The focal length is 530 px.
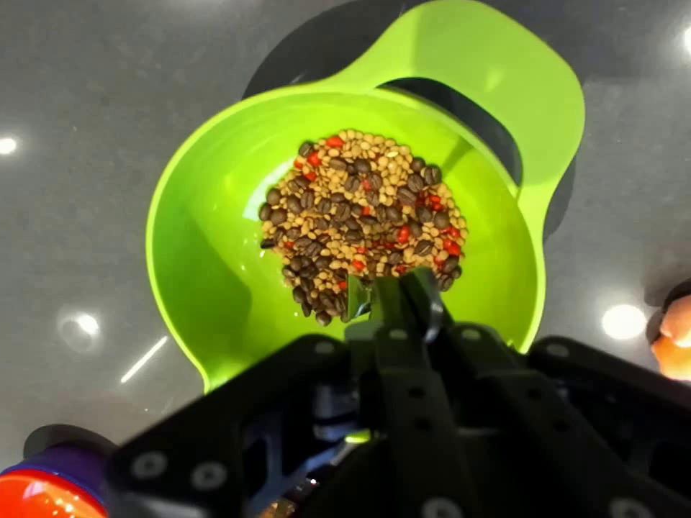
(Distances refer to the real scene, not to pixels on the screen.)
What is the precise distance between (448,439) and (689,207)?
0.875 feet

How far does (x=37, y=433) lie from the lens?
1.616 ft

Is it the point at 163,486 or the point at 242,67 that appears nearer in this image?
the point at 163,486

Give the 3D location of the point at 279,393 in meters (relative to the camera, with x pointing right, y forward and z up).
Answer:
(-0.013, 0.102, -0.026)

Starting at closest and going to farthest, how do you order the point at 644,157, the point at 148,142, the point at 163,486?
the point at 163,486 → the point at 644,157 → the point at 148,142

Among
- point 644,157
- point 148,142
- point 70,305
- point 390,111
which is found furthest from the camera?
point 70,305

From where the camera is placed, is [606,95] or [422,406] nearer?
[422,406]

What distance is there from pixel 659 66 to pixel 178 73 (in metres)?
0.256

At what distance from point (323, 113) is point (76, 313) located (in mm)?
272

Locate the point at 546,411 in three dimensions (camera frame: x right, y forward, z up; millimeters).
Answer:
(35, 95, -27)

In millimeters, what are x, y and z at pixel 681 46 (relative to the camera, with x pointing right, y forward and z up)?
(157, 259, 100)

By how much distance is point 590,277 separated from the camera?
1.036ft

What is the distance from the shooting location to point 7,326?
17.18 inches

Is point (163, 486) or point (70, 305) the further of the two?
point (70, 305)

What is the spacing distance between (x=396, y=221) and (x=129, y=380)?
0.276 meters

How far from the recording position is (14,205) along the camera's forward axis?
1.239 ft

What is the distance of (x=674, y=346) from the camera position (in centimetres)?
30.3

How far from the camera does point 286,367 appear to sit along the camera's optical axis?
4.38 inches

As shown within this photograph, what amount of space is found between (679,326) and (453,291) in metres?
0.116

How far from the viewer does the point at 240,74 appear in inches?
11.94

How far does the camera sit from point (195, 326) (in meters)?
0.299

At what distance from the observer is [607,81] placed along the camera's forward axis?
0.891ft

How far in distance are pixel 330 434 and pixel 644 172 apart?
0.799 feet
